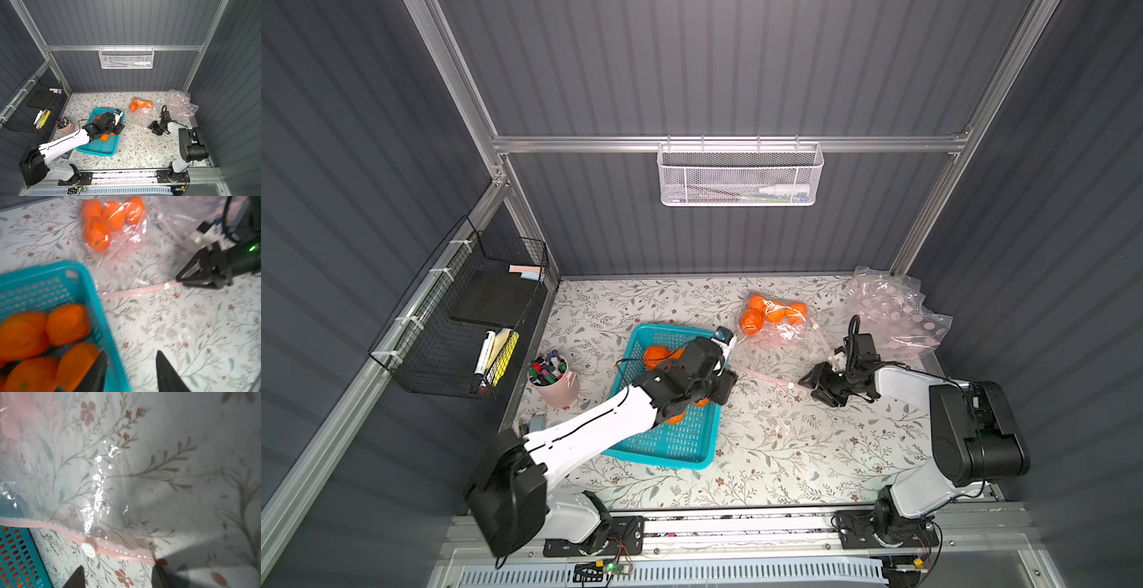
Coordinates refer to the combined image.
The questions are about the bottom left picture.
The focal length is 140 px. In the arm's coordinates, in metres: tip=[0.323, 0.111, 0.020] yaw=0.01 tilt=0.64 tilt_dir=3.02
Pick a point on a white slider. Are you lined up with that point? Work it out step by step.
White slider: at (88, 548)
Where the gripper would land if lowered vertically: (134, 558)
Error right in the image ≈ -0.056 m
Error up in the image ≈ -0.020 m (measured in the arm's xy plane; from this camera angle, the point appears above the landing spot)
Image right, in the arm's axes = (cos(yaw), sin(yaw)) = (cos(0.01), sin(0.01)) = (1.000, 0.010)
Image up, in the arm's axes = (-sin(yaw), cos(yaw)) = (-0.010, 1.000)
Move = error right × image right + error up × image up = -0.056 × (1.000, 0.010) + (-0.020) × (-0.010, 1.000) = (-0.056, -0.021) m
Target = tip + move = (0.323, 0.111) + (-0.056, -0.021) = (0.267, 0.090) m
Length of the move = √((-0.056)² + (-0.021)²) = 0.060 m
Lined up (within 0.02 m)? 0.060 ≥ 0.02, so no
